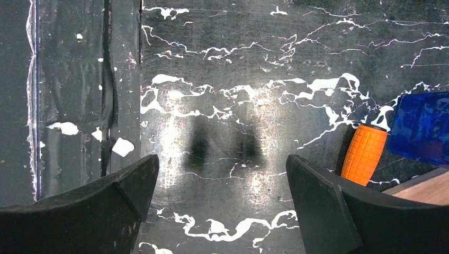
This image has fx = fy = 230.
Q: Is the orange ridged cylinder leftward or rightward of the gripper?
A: right
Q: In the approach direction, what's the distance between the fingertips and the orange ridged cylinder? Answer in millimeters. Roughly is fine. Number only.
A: 35
